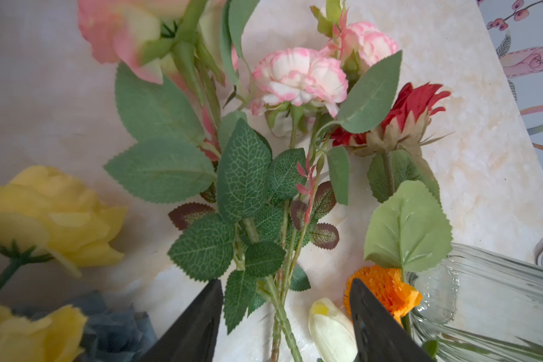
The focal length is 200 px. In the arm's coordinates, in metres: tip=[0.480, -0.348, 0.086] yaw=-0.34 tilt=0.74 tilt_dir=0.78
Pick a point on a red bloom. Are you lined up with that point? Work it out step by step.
Red bloom: pixel (417, 100)
Where the gripper would land if lowered vertically: (254, 261)
Gap right in the image ≈ 0.094 m
Gap up in the image ≈ 0.105 m
Image right, in the arm's axes = (cos(yaw), sin(yaw)) = (cos(-0.34), sin(-0.34)) = (0.943, -0.333)
Image up, in the arm's axes = (-sin(yaw), cos(yaw)) = (0.333, 0.943)
Move = gap right · image right + gap up · image up = 0.094 · (0.943, -0.333) + 0.105 · (0.333, 0.943) = (0.124, 0.068) m
Target = tip + move = (0.480, -0.348) + (0.124, 0.068) = (0.604, -0.280) m
Distance to move = √(0.124² + 0.068²) = 0.141 m
Lined up (within 0.02 m)? 0.141 ≥ 0.02, so no
